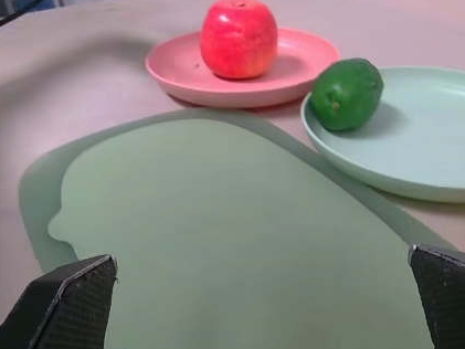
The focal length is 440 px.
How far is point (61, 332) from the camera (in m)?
0.07
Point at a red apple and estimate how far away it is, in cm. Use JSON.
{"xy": [239, 34], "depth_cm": 40.4}
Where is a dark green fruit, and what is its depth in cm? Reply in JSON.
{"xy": [346, 93], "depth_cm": 32.9}
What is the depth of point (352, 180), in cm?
30.3
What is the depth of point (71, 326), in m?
0.07
